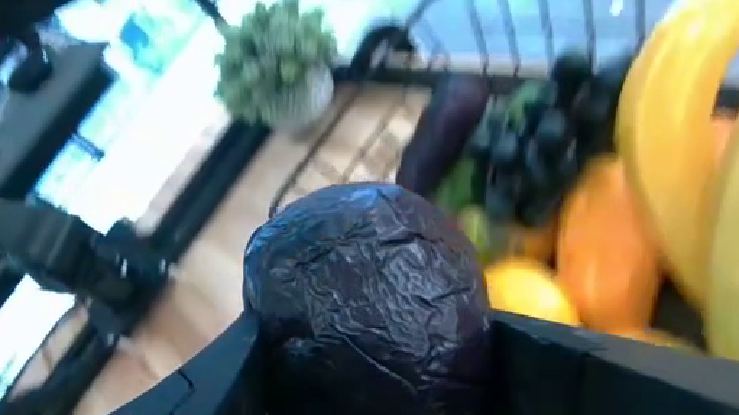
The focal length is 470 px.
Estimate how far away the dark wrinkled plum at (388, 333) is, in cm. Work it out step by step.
Actual size: about 4.3 cm
Endpoints: (267, 359), (487, 312)
Apparent size = sqrt((487 - 267)^2 + (359 - 312)^2) = 225 px
Depth = focal length * actual size / apparent size = 470 * 4.3 / 225 = 9.0 cm
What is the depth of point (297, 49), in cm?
47.6
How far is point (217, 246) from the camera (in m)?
0.571
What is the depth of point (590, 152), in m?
0.264
